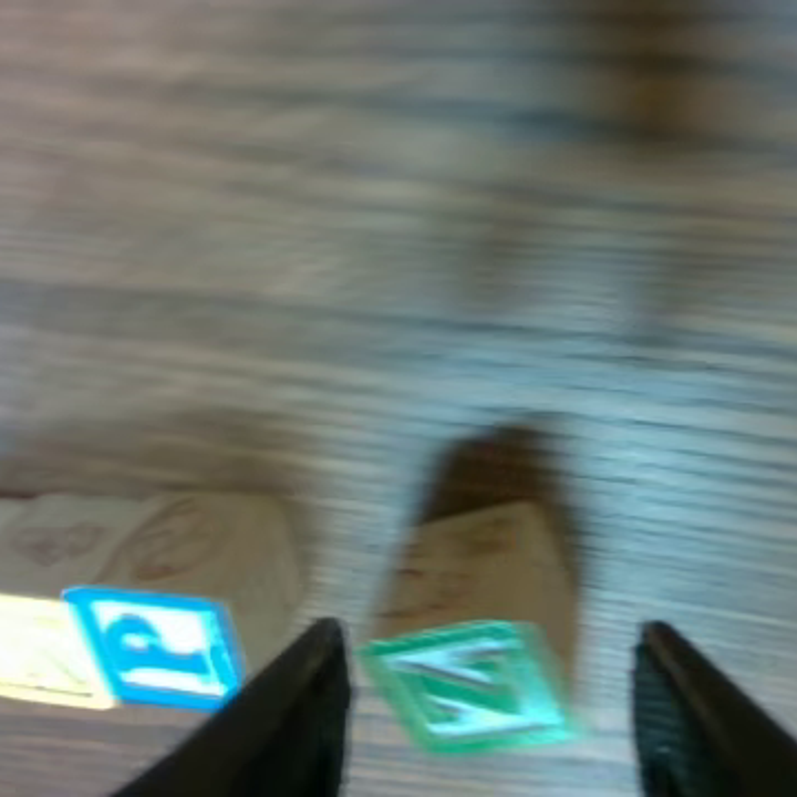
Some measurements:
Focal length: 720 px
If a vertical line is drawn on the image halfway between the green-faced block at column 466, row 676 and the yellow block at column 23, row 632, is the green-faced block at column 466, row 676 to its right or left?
right
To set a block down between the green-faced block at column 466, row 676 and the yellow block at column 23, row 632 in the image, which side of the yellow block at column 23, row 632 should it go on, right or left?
right
